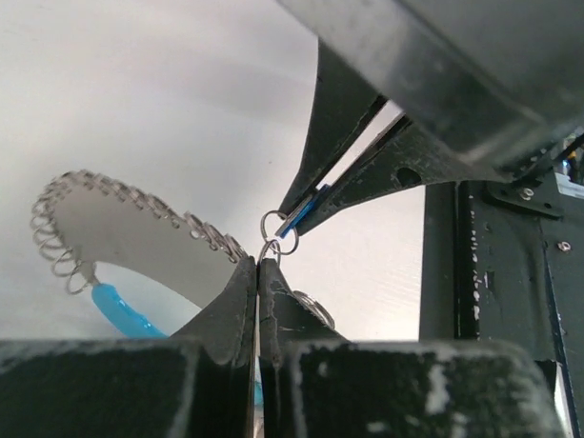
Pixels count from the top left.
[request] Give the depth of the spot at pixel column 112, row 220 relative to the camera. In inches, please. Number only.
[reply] 7.1
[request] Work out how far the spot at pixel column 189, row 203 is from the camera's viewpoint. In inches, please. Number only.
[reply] 12.4
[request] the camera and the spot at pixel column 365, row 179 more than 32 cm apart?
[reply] no
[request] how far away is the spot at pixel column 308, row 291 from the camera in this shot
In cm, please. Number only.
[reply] 29.1
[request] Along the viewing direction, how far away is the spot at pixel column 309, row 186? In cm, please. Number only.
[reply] 15.6
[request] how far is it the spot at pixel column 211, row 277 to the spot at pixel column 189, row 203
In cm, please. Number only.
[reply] 15.4
